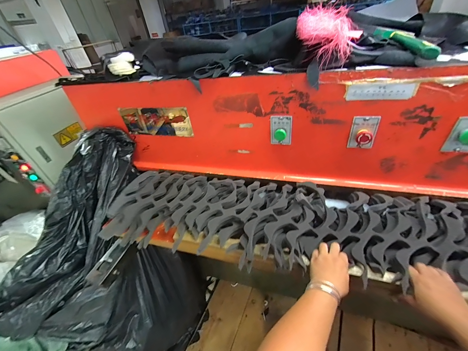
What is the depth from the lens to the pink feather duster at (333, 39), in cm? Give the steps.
Edge pixels: (296, 33), (363, 33)
Physical size across the view ≈ 14.6 cm
Apparent size = 363 − 296 = 67 px
Focal length ≈ 210 px
Depth = focal length × physical size / apparent size = 210 × 14.6 / 67 = 45.8 cm
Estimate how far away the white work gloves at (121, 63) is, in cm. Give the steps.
Edge pixels: (107, 66), (139, 66)
Physical size across the view ≈ 10.8 cm
Apparent size = 139 − 107 = 32 px
Depth = focal length × physical size / apparent size = 210 × 10.8 / 32 = 70.9 cm
